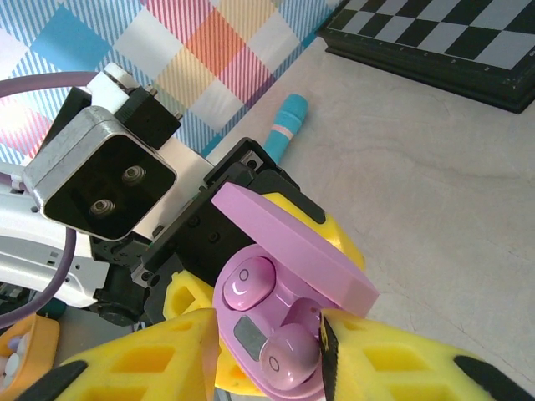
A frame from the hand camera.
Input: Does the claw lie to the right of the pink case @ x=314, y=273 here?
(1) Yes (2) No
Output: 2
Input: Starting at the purple earbud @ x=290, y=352 in the picture, would you move down or up to reach the pink case @ x=314, y=273?
(1) up (2) down
Output: 1
